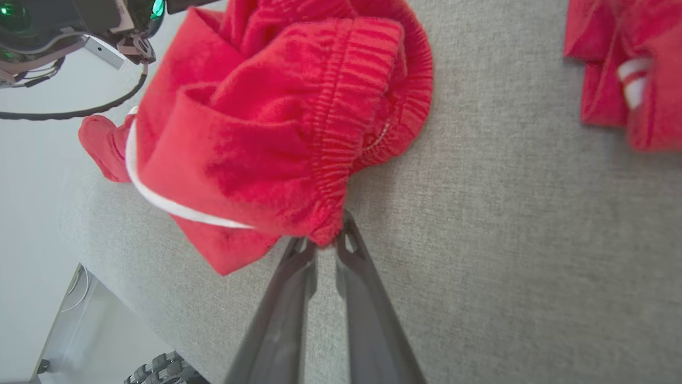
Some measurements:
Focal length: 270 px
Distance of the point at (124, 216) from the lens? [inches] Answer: ~10.1 in
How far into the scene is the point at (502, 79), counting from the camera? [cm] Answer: ~10.8 cm
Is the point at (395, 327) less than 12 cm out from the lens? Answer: yes
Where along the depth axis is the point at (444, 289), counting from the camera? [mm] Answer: ~97 mm
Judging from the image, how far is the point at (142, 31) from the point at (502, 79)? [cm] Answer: ~18.0 cm
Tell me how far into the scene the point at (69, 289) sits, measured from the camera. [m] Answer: ~0.883 m
